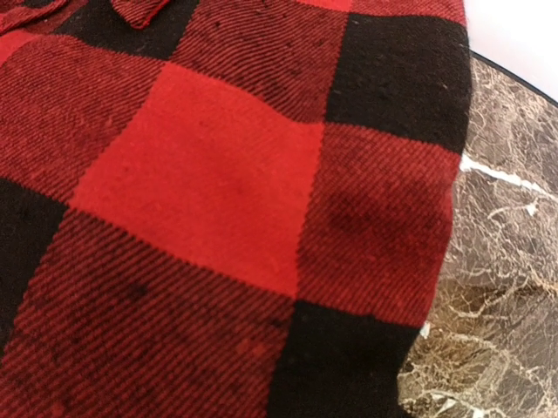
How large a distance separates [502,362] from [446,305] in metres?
0.05

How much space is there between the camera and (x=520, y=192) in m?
0.12

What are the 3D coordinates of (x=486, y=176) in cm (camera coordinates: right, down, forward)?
(11.2, -1.7, 12.7)

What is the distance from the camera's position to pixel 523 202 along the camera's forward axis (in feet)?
0.40

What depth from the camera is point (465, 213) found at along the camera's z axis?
12.2cm

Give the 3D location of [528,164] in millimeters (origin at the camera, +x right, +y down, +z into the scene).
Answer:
(151, -27, 129)

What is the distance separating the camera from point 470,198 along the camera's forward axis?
124mm

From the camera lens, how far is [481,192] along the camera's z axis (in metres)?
0.12

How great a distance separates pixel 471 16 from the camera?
0.480 ft

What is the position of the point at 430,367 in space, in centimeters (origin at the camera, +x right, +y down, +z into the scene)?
(6.9, 6.8, 10.4)

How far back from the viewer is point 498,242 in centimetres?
11.8

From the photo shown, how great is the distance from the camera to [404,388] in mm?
102

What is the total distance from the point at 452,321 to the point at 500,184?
7.7 centimetres

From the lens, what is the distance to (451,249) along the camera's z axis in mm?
117

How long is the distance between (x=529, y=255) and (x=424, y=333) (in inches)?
3.05

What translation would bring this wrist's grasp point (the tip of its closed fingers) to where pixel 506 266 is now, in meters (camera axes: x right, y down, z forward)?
(0.114, -0.026, 0.022)

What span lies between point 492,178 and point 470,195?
0.02 meters

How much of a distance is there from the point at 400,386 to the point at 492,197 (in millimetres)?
102

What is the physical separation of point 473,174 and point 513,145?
0.04m
